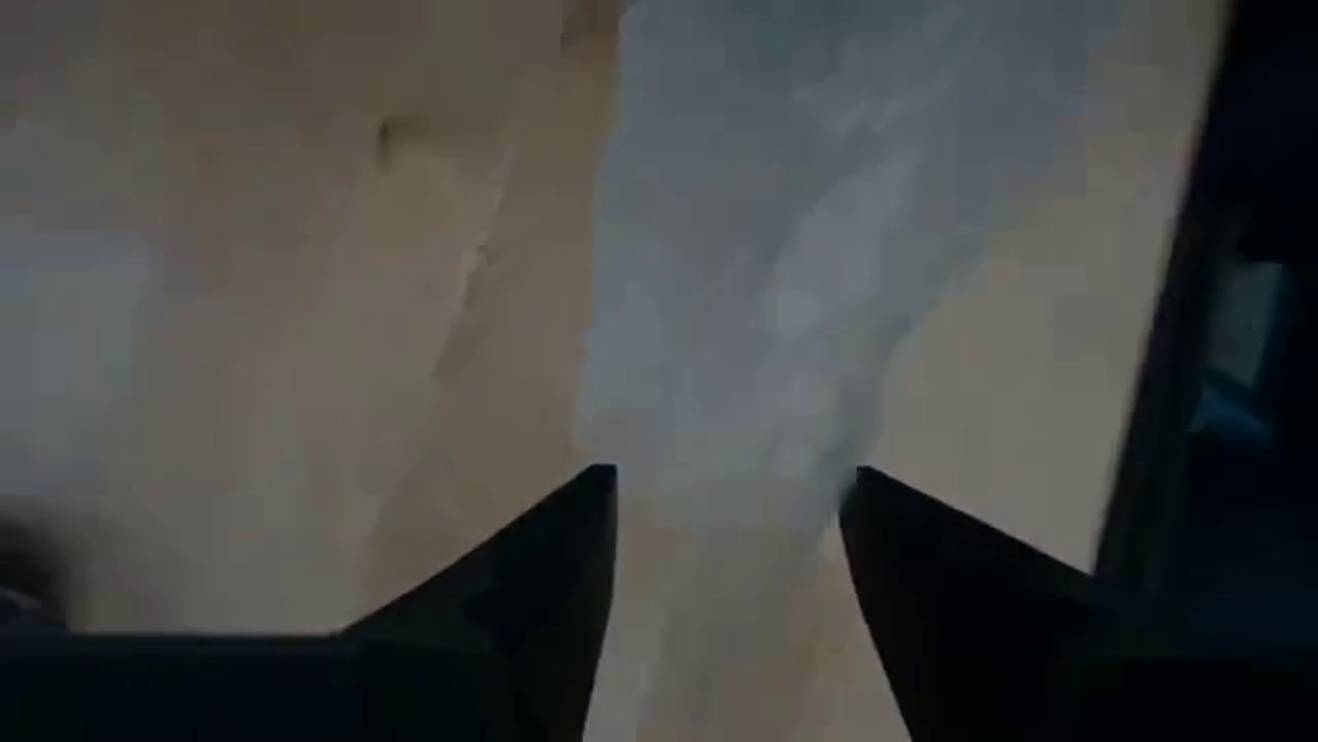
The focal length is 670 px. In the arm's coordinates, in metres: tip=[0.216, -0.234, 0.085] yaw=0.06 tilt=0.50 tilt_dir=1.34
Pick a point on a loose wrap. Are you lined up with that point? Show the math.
Loose wrap: at (783, 310)
Where the gripper would land: (654, 481)
Offset right in the picture: about 0.039 m
Offset up in the picture: about 0.051 m
Picture right, in the arm's axes = (cos(yaw), sin(yaw)) = (cos(0.06), sin(0.06)) = (0.998, 0.060)
Picture up, in the arm's axes = (-sin(yaw), cos(yaw)) = (-0.060, 0.998)
Move = offset right * picture right + offset up * picture up = 0.039 * (0.998, 0.060) + 0.051 * (-0.060, 0.998) = (0.036, 0.053) m
Goal = tip + move = (0.216, -0.234) + (0.036, 0.053) = (0.252, -0.181) m
Distance to move = sqrt(0.036^2 + 0.053^2) = 0.064 m
Lined up (within 0.02 m)? 0.064 >= 0.02, so no
